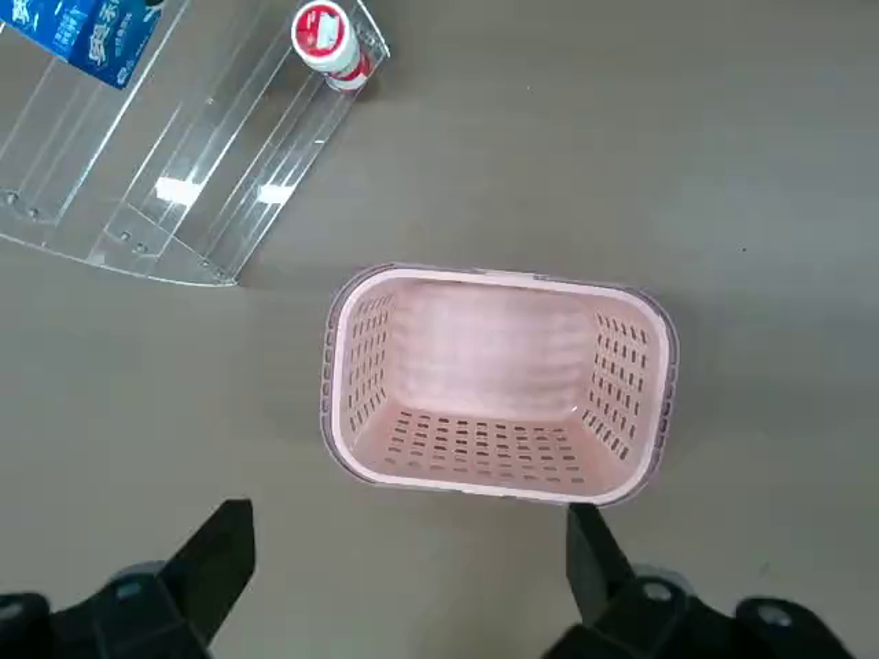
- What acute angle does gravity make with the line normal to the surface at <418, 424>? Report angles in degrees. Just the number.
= 83
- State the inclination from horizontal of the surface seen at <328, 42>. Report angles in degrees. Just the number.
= 2
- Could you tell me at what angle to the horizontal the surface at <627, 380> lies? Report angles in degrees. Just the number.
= 85
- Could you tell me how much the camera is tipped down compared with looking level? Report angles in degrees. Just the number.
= 81
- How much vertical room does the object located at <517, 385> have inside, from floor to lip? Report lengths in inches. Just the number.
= 6.7
